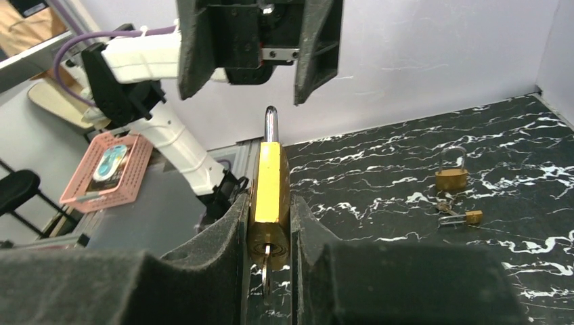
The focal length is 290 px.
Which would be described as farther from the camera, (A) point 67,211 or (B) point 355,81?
(A) point 67,211

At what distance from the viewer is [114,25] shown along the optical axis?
69.9 centimetres

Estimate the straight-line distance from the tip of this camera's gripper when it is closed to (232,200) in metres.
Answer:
0.482

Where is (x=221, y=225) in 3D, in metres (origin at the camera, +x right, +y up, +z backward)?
(-0.022, -0.020, -0.099)

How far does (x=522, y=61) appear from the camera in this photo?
714 millimetres

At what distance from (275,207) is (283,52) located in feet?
0.601

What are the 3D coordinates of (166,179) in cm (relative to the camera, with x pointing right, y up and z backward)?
(-37.8, -4.5, -91.7)

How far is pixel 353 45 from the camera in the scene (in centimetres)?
70.2

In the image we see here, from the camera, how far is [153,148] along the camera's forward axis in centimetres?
106.7

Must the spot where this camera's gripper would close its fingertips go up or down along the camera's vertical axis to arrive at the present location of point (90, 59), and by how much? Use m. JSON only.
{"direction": "up", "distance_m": 0.160}

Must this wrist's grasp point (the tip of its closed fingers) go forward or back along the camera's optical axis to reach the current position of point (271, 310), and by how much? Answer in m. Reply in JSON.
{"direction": "forward", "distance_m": 0.380}

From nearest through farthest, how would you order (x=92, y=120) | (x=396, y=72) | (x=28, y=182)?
(x=396, y=72), (x=92, y=120), (x=28, y=182)

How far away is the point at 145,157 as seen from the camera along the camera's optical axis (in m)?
0.985

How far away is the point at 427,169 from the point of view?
65.3cm

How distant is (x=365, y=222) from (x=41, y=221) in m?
2.281

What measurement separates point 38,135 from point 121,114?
92.13 inches

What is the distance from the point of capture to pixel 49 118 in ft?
7.439

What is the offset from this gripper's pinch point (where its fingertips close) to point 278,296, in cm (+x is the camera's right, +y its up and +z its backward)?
(-0.9, -22.6, -39.4)

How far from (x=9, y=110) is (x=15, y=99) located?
98 millimetres

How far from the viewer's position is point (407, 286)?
0.102ft

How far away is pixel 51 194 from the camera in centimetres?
214.9

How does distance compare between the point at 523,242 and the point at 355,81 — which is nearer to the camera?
the point at 523,242

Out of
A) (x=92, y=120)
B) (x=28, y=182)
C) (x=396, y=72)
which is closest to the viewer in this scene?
(x=396, y=72)

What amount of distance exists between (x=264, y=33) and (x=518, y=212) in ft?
1.816

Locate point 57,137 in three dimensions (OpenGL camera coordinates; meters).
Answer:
(-1.814, 0.219, -2.293)

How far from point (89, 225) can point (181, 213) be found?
0.320m

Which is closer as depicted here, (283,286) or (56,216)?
(283,286)
